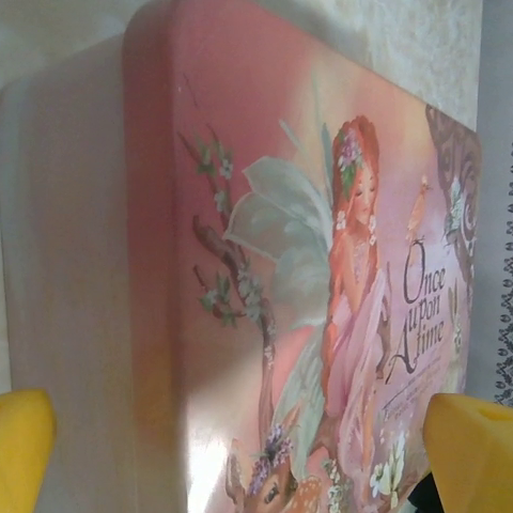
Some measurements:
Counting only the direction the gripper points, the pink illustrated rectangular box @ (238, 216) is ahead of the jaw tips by 1.2 centimetres.
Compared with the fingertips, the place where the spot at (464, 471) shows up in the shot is lower.
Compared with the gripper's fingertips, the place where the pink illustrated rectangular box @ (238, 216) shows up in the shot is higher.
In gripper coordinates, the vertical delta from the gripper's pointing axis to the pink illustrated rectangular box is 4.2 centimetres up.
